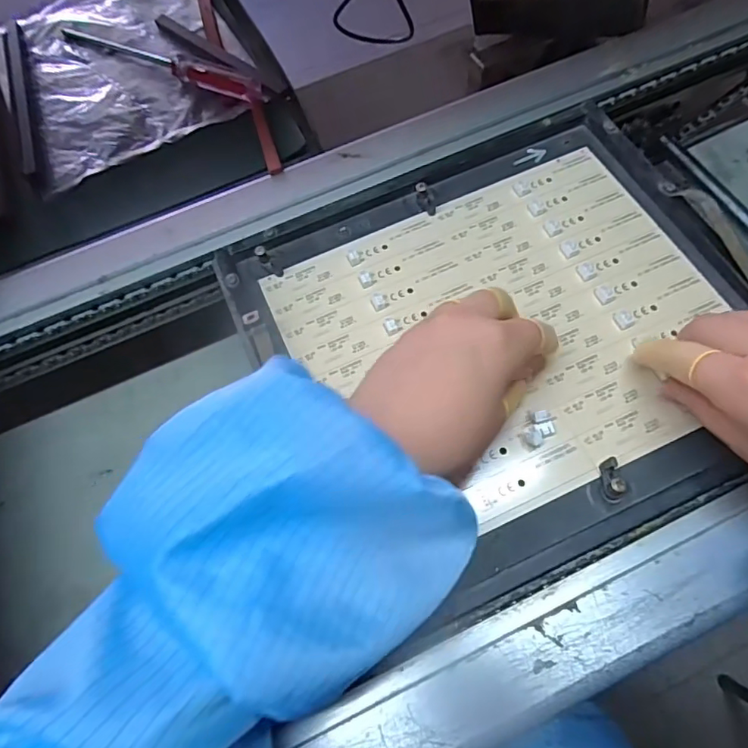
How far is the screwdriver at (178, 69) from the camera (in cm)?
44.6
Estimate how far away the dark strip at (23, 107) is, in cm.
45.3
